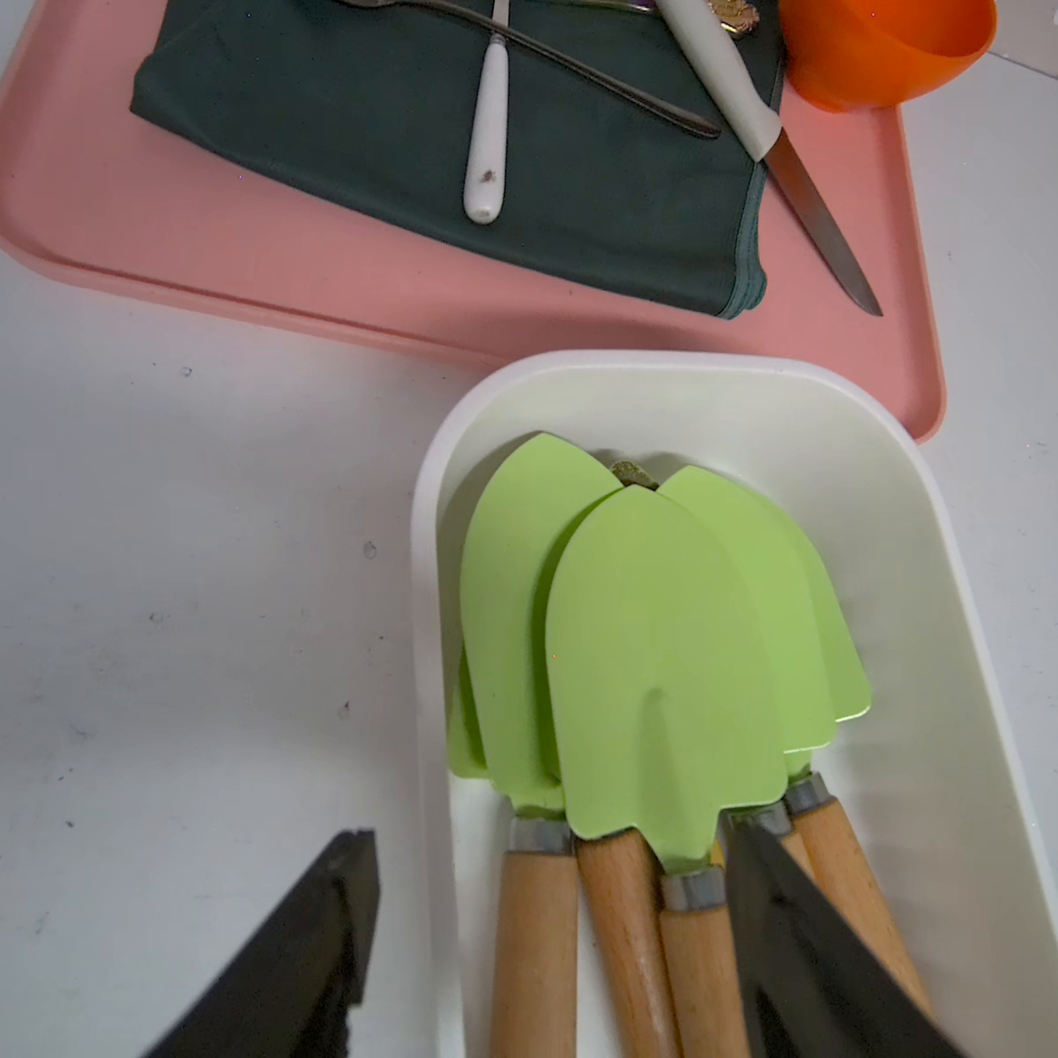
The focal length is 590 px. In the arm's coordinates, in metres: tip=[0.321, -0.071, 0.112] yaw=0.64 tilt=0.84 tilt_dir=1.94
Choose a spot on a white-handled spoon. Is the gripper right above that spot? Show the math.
White-handled spoon: at (487, 137)
Going straight down, the gripper lands at: (465, 795)
Offset right in the image ≈ -0.004 m
Offset up in the image ≈ 0.230 m
Image right, in the arm's axes = (cos(yaw), sin(yaw)) = (cos(0.64), sin(0.64)) = (0.802, 0.597)
Image up, in the arm's axes = (-sin(yaw), cos(yaw)) = (-0.597, 0.802)
Move = offset right × image right + offset up × image up = -0.004 × (0.802, 0.597) + 0.230 × (-0.597, 0.802) = (-0.141, 0.182) m
Target = tip + move = (0.321, -0.071) + (-0.141, 0.182) = (0.180, 0.111) m
Distance to move = √((-0.141)² + 0.182²) = 0.230 m
Lined up (within 0.02 m)? 0.230 ≥ 0.02, so no
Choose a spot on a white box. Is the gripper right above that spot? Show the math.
White box: at (955, 641)
Going straight down, the gripper lands at: (465, 795)
Offset right in the image ≈ 0.133 m
Offset up in the image ≈ 0.040 m
Image right, in the arm's axes = (cos(yaw), sin(yaw)) = (cos(0.64), sin(0.64)) = (0.802, 0.597)
Image up, in the arm's axes = (-sin(yaw), cos(yaw)) = (-0.597, 0.802)
Move = offset right × image right + offset up × image up = 0.133 × (0.802, 0.597) + 0.040 × (-0.597, 0.802) = (0.083, 0.111) m
Target = tip + move = (0.321, -0.071) + (0.083, 0.111) = (0.404, 0.040) m
Distance to move = √(0.083² + 0.111²) = 0.139 m
Lined up (within 0.02 m)? 0.139 ≥ 0.02, so no
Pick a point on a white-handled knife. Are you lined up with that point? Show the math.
White-handled knife: at (808, 190)
Going straight down, the gripper lands at: (465, 795)
Offset right in the image ≈ 0.158 m
Offset up in the image ≈ 0.255 m
Image right, in the arm's axes = (cos(yaw), sin(yaw)) = (cos(0.64), sin(0.64)) = (0.802, 0.597)
Image up, in the arm's axes = (-sin(yaw), cos(yaw)) = (-0.597, 0.802)
Move = offset right × image right + offset up × image up = 0.158 × (0.802, 0.597) + 0.255 × (-0.597, 0.802) = (-0.026, 0.299) m
Target = tip + move = (0.321, -0.071) + (-0.026, 0.299) = (0.295, 0.228) m
Distance to move = √((-0.026)² + 0.299²) = 0.300 m
Lined up (within 0.02 m)? 0.300 ≥ 0.02, so no
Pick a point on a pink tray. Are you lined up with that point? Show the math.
Pink tray: at (269, 277)
Going straight down, the gripper lands at: (465, 795)
Offset right in the image ≈ -0.078 m
Offset up in the image ≈ 0.162 m
Image right, in the arm's axes = (cos(yaw), sin(yaw)) = (cos(0.64), sin(0.64)) = (0.802, 0.597)
Image up, in the arm's axes = (-sin(yaw), cos(yaw)) = (-0.597, 0.802)
Move = offset right × image right + offset up × image up = -0.078 × (0.802, 0.597) + 0.162 × (-0.597, 0.802) = (-0.159, 0.083) m
Target = tip + move = (0.321, -0.071) + (-0.159, 0.083) = (0.162, 0.012) m
Distance to move = √((-0.159)² + 0.083²) = 0.179 m
Lined up (within 0.02 m)? 0.179 ≥ 0.02, so no
